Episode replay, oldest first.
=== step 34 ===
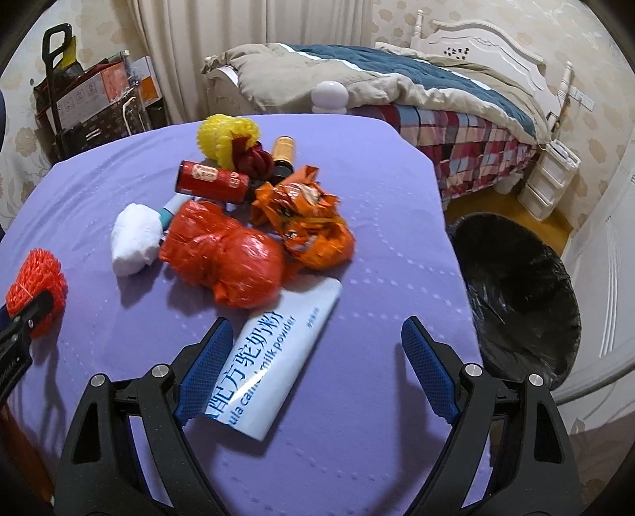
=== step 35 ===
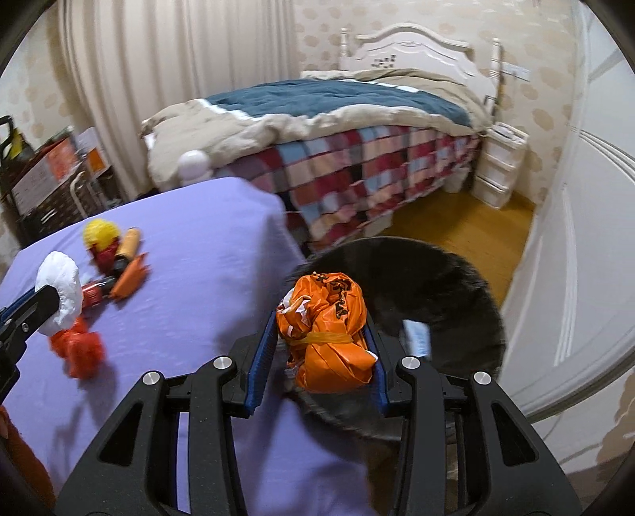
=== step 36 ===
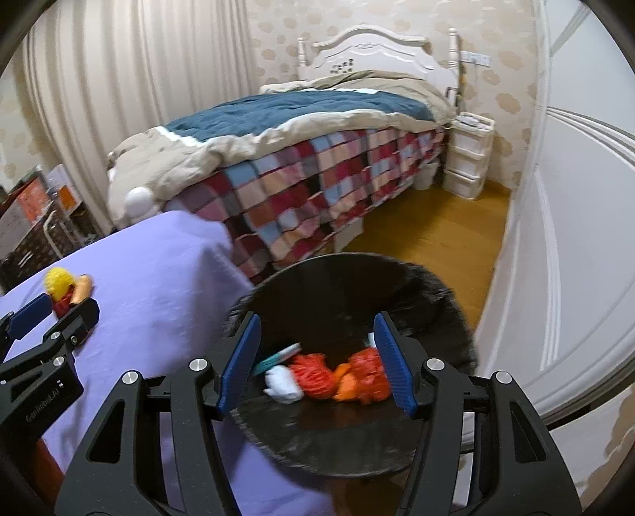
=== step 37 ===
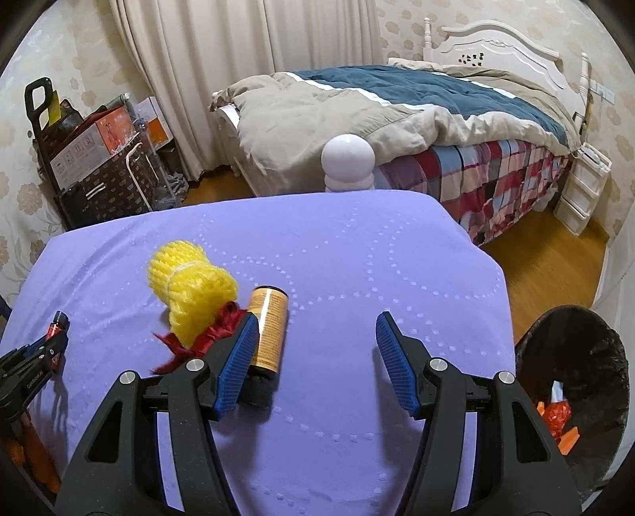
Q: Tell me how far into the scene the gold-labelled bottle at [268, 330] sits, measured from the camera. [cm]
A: 12.4
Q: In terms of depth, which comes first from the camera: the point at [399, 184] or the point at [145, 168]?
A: point at [399, 184]
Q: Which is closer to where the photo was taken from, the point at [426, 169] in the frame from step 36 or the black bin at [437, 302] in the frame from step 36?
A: black bin at [437, 302] in the frame from step 36
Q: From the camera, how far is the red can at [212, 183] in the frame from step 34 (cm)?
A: 14.9
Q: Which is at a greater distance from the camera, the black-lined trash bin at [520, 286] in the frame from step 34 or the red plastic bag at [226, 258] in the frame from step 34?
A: black-lined trash bin
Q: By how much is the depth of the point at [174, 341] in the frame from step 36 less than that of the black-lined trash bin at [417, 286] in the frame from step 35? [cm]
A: 17.2
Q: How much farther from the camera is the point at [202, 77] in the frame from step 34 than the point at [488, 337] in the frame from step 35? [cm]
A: 107.5
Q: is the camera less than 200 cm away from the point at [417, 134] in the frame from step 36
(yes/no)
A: yes
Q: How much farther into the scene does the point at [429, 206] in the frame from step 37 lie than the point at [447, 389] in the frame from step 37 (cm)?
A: 15.0
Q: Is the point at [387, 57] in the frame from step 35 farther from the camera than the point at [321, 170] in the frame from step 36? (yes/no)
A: yes
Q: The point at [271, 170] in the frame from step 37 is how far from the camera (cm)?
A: 34.2
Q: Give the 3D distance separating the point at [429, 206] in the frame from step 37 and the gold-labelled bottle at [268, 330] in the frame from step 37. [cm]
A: 17.9
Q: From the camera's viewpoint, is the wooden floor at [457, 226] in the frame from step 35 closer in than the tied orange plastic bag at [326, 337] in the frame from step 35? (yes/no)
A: no
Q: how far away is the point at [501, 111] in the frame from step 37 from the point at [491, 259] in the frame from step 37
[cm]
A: 53.9
